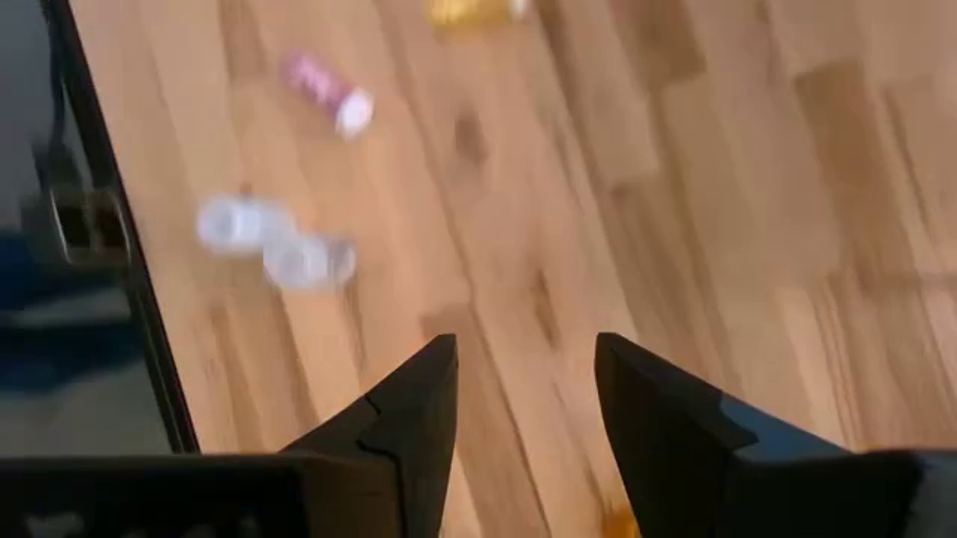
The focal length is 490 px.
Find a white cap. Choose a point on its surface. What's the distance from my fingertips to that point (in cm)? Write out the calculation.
Where the fingertips would meet: at (535, 352), depth ≈ 10.9 cm
White cap: at (356, 109), depth ≈ 31.0 cm
Forward = object depth - fingertip depth = 31.0 - 10.9 = 20.1 cm
Right of the fingertips ≈ -9.5 cm
Down from the fingertips ≈ -12.0 cm
Distance = √(forward² + right² + down²) = √(20.1² + (-9.5)² + (-12.0)²) = 25.3 cm
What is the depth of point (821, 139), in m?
0.29
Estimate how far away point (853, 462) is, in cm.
4.1
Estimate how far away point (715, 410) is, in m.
0.07
